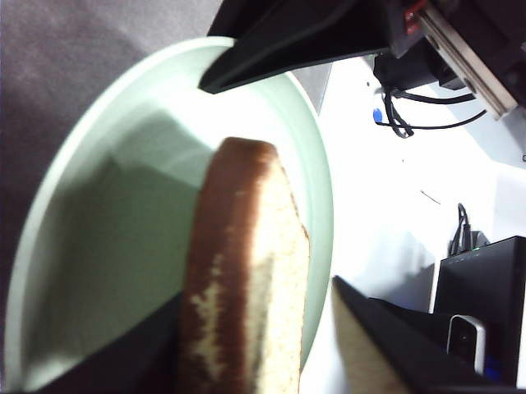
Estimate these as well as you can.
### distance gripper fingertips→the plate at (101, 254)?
0.059 metres

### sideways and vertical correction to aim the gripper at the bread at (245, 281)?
0.006 metres left / 0.027 metres up

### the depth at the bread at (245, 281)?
0.078 metres

